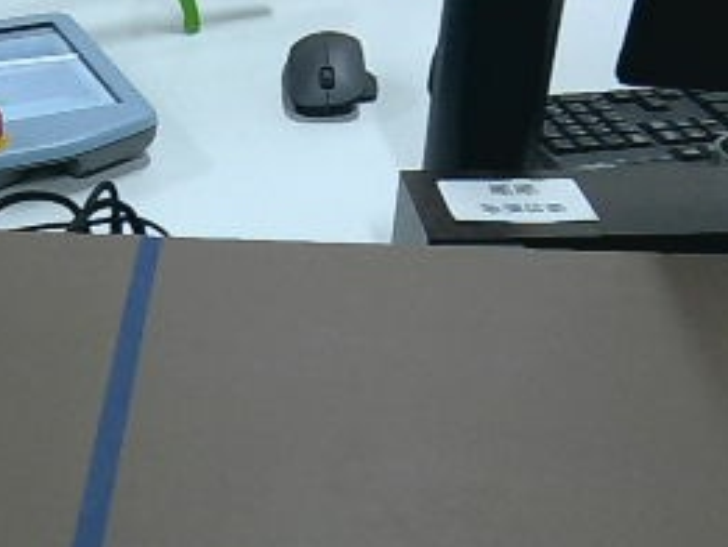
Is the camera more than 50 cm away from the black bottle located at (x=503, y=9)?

yes

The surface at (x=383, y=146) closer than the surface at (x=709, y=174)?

no

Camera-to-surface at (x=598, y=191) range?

The camera is 74.2 cm from the surface at (x=598, y=191).

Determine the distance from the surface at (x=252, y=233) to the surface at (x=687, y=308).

~32.2 cm

